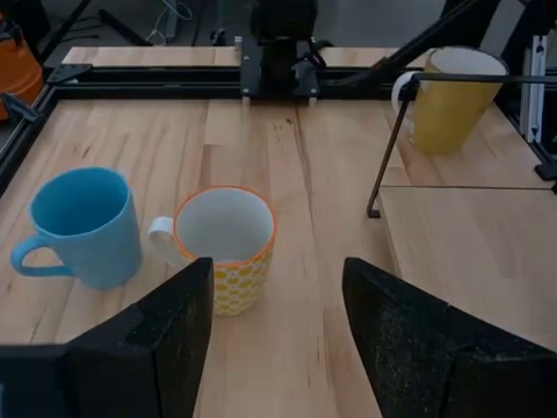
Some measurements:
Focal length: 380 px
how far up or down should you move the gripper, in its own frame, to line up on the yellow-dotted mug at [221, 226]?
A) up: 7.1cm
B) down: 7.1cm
B

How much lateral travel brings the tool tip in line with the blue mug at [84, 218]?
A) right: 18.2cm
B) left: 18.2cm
B

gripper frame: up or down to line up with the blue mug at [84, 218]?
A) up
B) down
B

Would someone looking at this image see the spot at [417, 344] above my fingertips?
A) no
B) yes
A

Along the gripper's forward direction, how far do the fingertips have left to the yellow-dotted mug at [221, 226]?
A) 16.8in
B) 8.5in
B

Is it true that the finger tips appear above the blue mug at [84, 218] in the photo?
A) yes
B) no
B

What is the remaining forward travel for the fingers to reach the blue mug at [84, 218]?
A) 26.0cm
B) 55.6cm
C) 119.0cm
A

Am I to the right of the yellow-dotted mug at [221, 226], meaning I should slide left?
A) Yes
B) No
A

